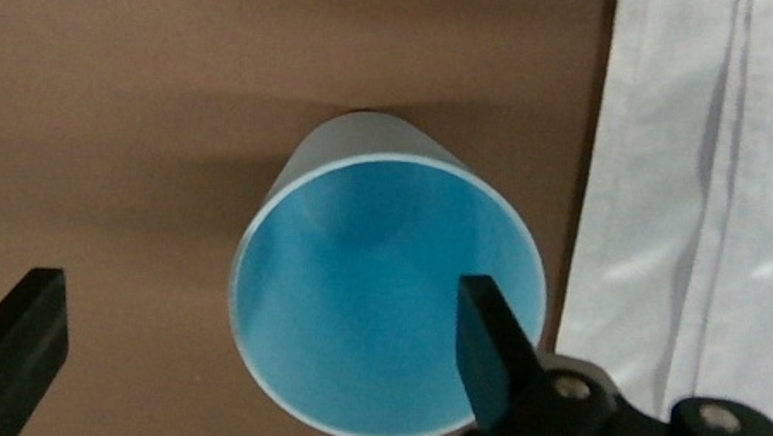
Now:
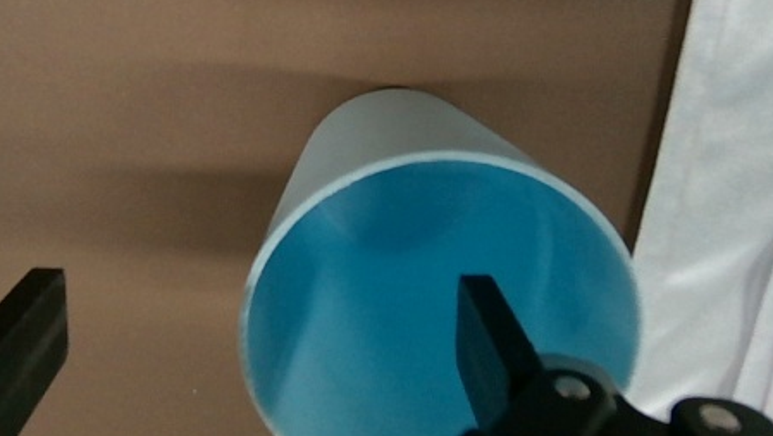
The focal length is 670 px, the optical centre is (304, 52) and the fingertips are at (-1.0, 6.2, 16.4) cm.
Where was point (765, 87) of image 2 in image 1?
[678, 106]
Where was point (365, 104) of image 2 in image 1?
[340, 123]
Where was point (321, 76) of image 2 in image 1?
[304, 100]
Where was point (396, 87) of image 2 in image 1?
[367, 110]
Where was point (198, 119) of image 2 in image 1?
[198, 137]
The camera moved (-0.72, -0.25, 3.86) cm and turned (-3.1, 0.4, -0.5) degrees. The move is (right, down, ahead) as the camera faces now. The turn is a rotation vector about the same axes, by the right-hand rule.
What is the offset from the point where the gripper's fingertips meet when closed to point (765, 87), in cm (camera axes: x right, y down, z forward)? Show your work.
Same point in image 1: (678, 106)
Lens distortion: small
With the camera's turn undone = (678, 106) rotated by (3.1, -0.4, 0.5) degrees = (670, 73)
Disparity in x = 670 - 765 = -95 px
Pixels from centre = 670 - 304 = 366 px
Depth = (focal length * move right - pixels from centre * move ahead) / disparity = (670 * (-0.72) - 366 * 3.86) / (-95) = (-482.4 - 1412.76) / (-95) = -1895.16 / (-95) = 19.9 cm
Right of the camera ~ 13.9 cm
Down from the camera ~ 1.0 cm
Offset = (right, down, depth) - fingertips = (13.9, 1.0, 19.9) - (-1.0, 6.2, 16.4) = (14.9, -5.2, 3.5) cm
Is that point where the fingertips would close? no
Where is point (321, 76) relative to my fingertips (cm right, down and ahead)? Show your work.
Same point in image 1: (304, 100)
Lens distortion: small
With the camera's turn undone = (304, 100) rotated by (3.1, -0.4, 0.5) degrees = (299, 64)
Disparity in x = 299 - 321 = -22 px
Pixels from centre = 299 - 304 = -5 px
Depth = (focal length * move right - pixels from centre * move ahead) / disparity = (670 * (-0.72) - (-5) * 3.86) / (-22) = (-482.4 - (-19.3)) / (-22) = -463.1 / (-22) = 21.1 cm
Right of the camera = (x - centre x) * depth / focal length = (321 - 304) * 21.1 / 670 = 0.5 cm
Down from the camera = (y - centre y) * depth / focal length = (76 - 52) * 21.1 / 670 = 0.8 cm
Offset = (right, down, depth) - fingertips = (0.5, 0.8, 21.1) - (-1.0, 6.2, 16.4) = (1.5, -5.4, 4.7) cm
Is that point where the fingertips would close? no
